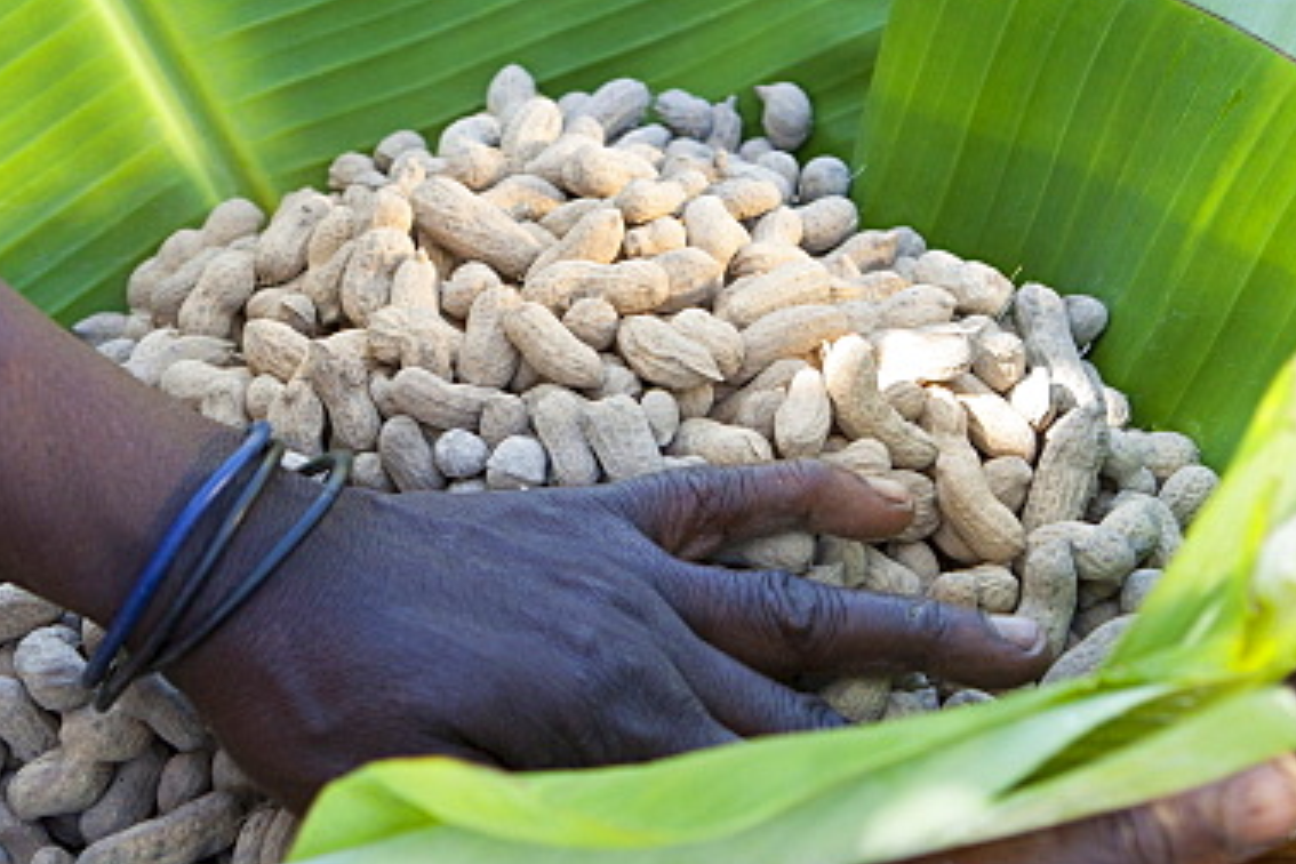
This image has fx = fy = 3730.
the pile of peanuts at [519, 389] depth value - 84 centimeters
sensor-to-black bangle at [169, 553] distance - 73 centimeters
true distance the pile of peanuts at [519, 389] to the black bangle at [169, 553] - 13 centimeters
the surface at [145, 759] range from camera - 79 centimeters
line length the surface at [382, 53] to the surface at [1006, 354] - 21 centimeters
the surface at [382, 53] distance from lens - 95 centimeters
the surface at [1006, 354] depth - 83 centimeters
